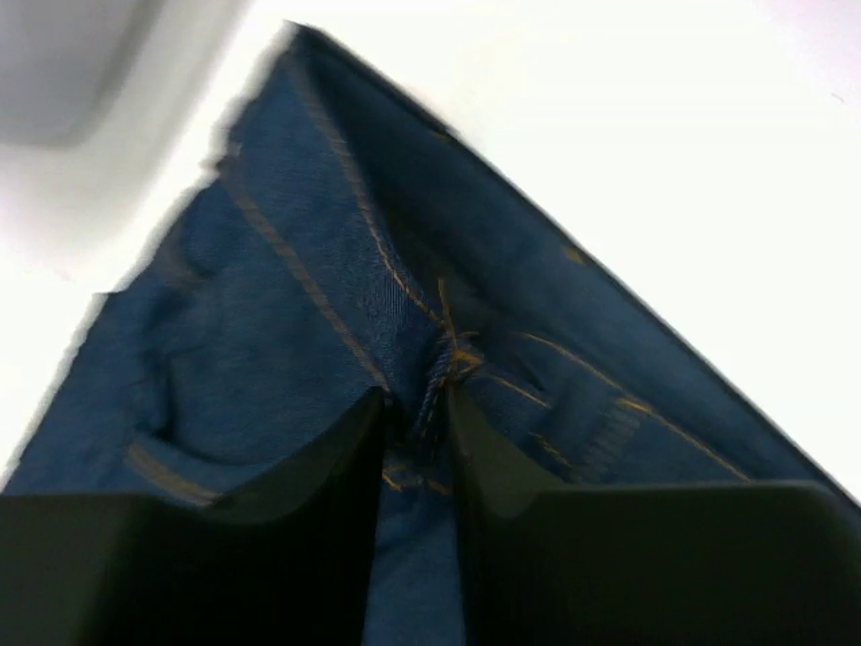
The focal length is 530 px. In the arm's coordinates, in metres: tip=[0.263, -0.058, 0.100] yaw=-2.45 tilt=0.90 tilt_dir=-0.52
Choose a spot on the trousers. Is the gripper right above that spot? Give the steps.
Trousers: pixel (310, 283)
Going straight down, the gripper lands at: (483, 371)
Offset right in the image ≈ -0.074 m
Offset up in the image ≈ 0.036 m
Image right, in the arm's axes = (cos(yaw), sin(yaw)) = (cos(-2.45), sin(-2.45)) = (-0.770, -0.638)
Image up, in the arm's axes = (-sin(yaw), cos(yaw)) = (0.638, -0.770)
Move = offset right × image right + offset up × image up = -0.074 × (-0.770, -0.638) + 0.036 × (0.638, -0.770) = (0.080, 0.019) m
Goal = tip + move = (0.263, -0.058) + (0.080, 0.019) = (0.343, -0.039) m
Distance to move = √(0.080² + 0.019²) = 0.082 m
Lined up (within 0.02 m)? 0.082 ≥ 0.02, so no
